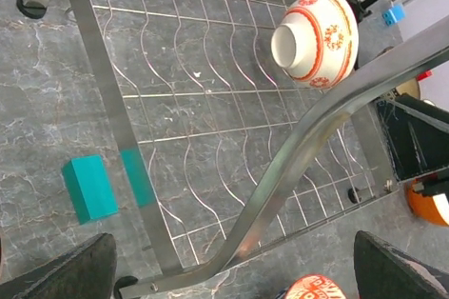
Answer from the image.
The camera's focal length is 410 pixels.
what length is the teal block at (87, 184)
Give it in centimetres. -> 5.0 cm
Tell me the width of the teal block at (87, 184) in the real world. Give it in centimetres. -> 3.2 cm
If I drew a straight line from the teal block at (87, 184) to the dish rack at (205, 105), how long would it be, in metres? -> 0.187 m
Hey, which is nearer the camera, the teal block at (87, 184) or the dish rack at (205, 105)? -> the teal block
